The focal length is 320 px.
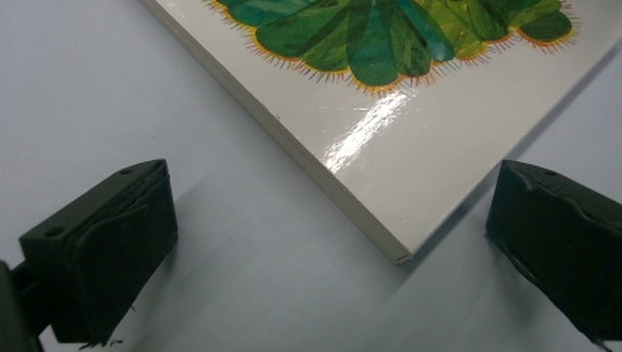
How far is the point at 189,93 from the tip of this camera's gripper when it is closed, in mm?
62

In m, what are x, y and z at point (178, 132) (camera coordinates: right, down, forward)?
(-0.045, -0.015, 0.108)

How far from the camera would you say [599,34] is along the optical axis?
0.106 metres

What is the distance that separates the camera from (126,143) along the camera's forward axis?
10.6 centimetres

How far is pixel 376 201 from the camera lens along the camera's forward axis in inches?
3.04

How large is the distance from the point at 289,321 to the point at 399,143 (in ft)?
0.185

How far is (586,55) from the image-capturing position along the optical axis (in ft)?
0.332

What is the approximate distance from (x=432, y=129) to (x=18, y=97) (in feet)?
0.460

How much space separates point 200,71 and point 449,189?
0.095 metres

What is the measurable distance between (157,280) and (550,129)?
0.137 m

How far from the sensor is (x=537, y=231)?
0.228 feet

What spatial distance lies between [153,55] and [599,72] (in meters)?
0.170

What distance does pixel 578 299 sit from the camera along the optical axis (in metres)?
0.061

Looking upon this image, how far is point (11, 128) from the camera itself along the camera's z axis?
0.354 feet

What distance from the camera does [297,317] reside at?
0.087 metres

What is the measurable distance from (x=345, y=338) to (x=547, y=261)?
2.03 inches

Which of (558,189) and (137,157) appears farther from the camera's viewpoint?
(137,157)

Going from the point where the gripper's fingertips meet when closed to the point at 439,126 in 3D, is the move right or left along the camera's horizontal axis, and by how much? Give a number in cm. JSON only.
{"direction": "right", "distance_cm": 2.5}

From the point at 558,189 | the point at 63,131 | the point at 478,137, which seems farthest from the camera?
the point at 63,131

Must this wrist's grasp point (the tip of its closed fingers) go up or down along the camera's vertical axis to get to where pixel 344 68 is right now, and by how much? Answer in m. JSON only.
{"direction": "up", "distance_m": 0.033}

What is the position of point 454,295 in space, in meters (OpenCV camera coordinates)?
(0.040, 0.034, 0.089)

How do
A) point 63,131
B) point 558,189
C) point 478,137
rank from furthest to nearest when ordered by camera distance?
point 63,131 > point 478,137 > point 558,189

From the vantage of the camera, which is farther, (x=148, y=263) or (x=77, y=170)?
(x=77, y=170)

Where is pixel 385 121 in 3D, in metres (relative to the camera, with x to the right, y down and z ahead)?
(0.020, -0.015, 0.085)

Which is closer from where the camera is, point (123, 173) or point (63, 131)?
point (123, 173)

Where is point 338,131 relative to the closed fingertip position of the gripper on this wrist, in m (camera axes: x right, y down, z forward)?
(-0.003, -0.014, -0.028)

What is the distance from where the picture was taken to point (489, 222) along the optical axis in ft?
0.306
